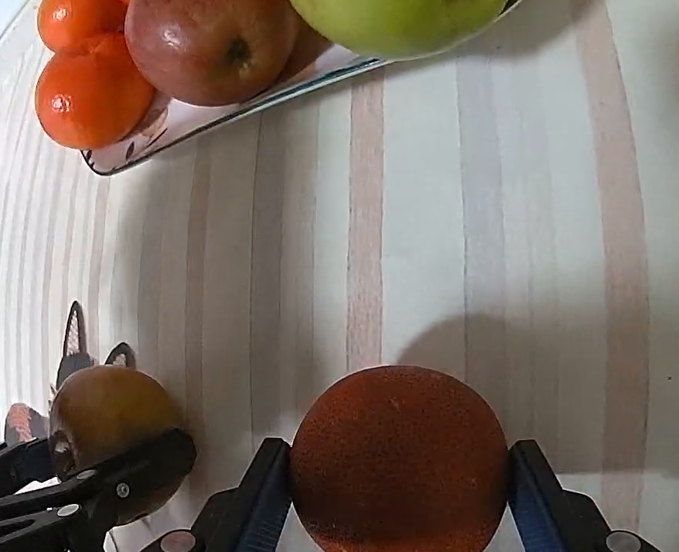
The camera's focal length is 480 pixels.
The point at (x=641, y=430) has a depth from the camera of 4.1 in.
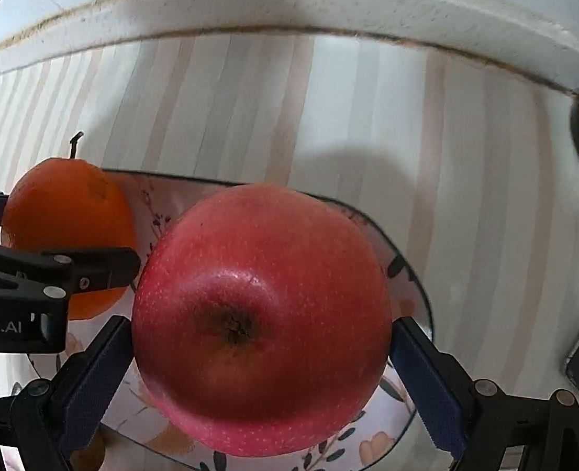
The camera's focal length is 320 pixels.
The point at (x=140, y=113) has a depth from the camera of 7.6 in.
